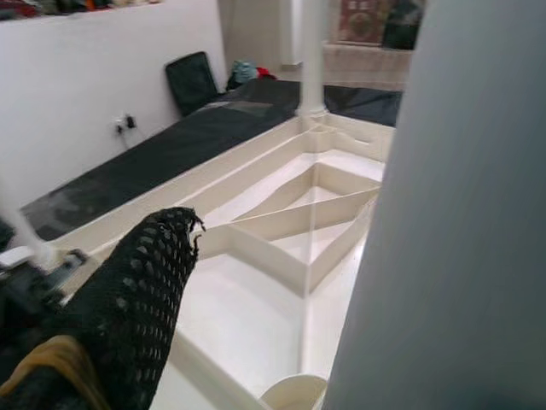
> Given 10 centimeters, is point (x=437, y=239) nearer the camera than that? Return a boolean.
true
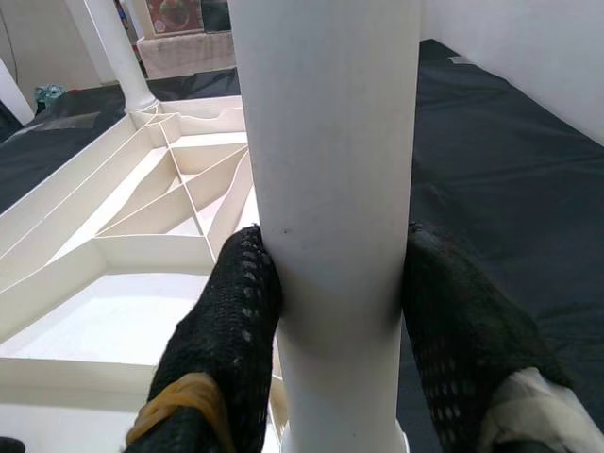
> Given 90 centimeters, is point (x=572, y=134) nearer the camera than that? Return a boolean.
true
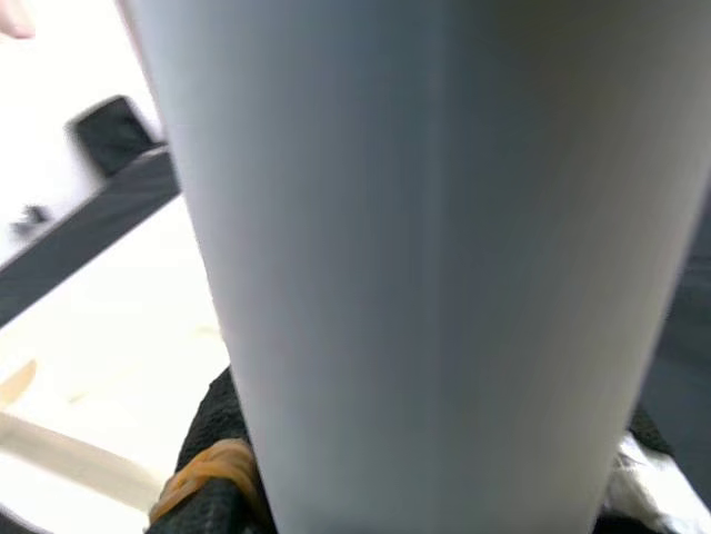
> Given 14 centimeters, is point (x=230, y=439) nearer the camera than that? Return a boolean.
true
